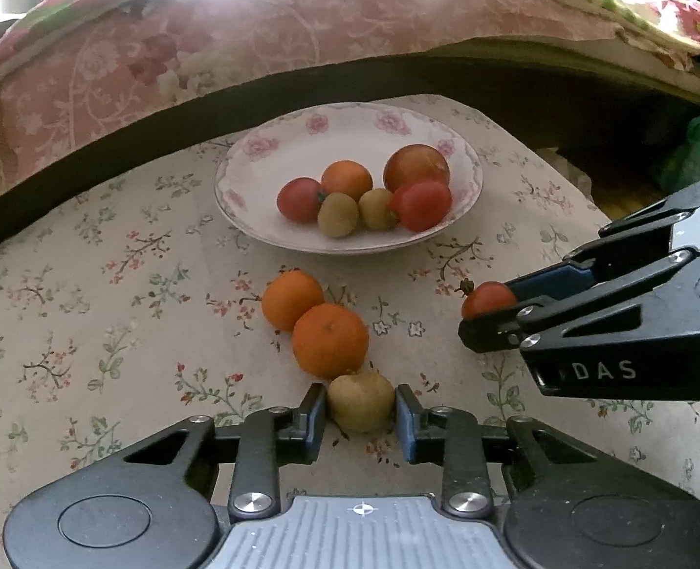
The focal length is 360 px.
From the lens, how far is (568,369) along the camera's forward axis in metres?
0.087

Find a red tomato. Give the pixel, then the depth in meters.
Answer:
(489, 297), 0.163 meters

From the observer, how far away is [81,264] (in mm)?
233

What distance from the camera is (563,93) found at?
0.447 meters

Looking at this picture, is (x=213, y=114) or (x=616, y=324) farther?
(x=213, y=114)

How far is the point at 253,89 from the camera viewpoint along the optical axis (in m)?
0.308

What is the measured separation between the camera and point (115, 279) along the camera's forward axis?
0.728ft

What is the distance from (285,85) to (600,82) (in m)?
0.540

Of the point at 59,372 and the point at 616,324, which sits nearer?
the point at 616,324

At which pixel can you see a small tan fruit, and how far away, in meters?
[360,401], 0.142 meters

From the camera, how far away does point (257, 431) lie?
9.2 cm

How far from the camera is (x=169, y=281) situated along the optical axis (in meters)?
0.219

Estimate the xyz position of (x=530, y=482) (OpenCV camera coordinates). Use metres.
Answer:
(0.040, 0.043, 0.065)

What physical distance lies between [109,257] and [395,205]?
212 mm

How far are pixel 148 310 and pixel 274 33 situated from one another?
0.269m

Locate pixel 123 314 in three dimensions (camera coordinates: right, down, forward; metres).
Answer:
(-0.146, 0.017, 0.203)

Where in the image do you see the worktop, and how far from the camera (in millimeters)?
(95, 293), 215 millimeters

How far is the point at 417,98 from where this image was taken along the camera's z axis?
37.0cm

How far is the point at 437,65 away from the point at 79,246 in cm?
40.6

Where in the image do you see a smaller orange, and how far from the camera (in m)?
(292, 300), 0.176 m

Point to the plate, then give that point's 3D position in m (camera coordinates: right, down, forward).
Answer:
(266, 161), at (-0.066, -0.098, 0.273)

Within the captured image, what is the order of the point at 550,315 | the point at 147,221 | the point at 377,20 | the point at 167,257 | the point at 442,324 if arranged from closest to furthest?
the point at 550,315, the point at 442,324, the point at 167,257, the point at 147,221, the point at 377,20
